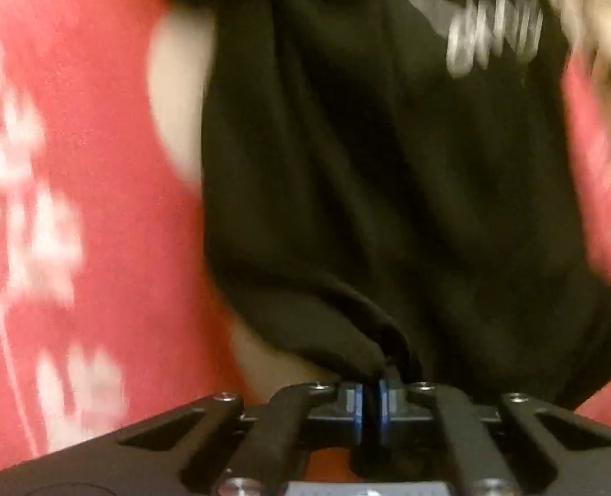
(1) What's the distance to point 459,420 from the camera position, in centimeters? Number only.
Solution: 8
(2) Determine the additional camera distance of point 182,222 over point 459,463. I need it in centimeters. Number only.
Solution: 10
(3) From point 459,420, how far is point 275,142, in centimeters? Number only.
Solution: 13
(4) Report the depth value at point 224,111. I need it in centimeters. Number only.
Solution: 18
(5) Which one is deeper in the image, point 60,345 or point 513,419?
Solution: point 60,345
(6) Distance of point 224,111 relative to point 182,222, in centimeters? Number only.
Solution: 5
